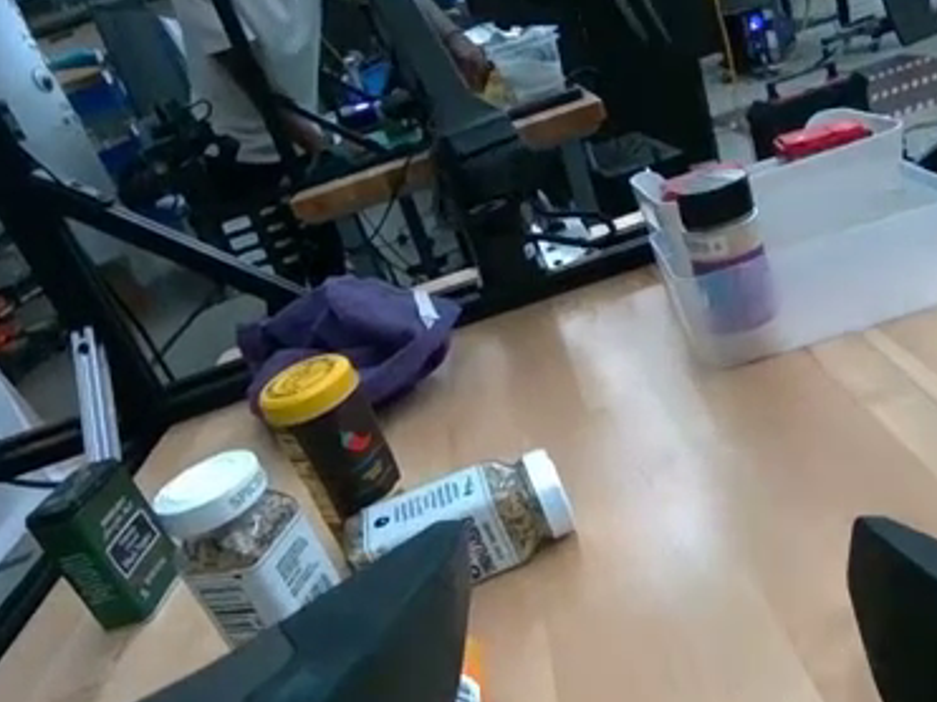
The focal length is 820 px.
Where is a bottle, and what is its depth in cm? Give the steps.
Location: (263, 569)
Edge pixels: (187, 579), (294, 503)
Size in the image = sqrt((294 - 187)^2 + (579 - 503)^2) = 131 px
True size: about 5.4 cm
Depth = focal length * true size / size in the image = 820 * 5.4 / 131 = 33.8 cm
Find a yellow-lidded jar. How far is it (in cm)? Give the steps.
Location: (319, 417)
Edge pixels: (294, 367), (372, 502)
Size in the image = sqrt((372 - 294)^2 + (502 - 367)^2) = 156 px
True size: about 8.1 cm
Depth = focal length * true size / size in the image = 820 * 8.1 / 156 = 42.6 cm
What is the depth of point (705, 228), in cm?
49.2
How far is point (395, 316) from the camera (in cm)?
63.7
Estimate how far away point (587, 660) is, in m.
0.342
